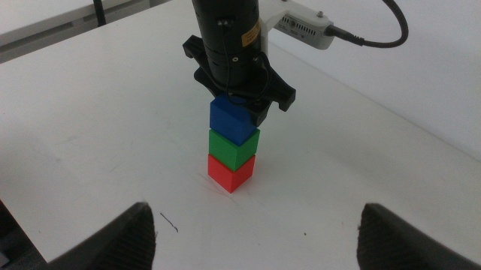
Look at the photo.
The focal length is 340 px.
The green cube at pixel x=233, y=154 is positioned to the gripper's left.
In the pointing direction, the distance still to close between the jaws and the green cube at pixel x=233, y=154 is 31.4 centimeters.
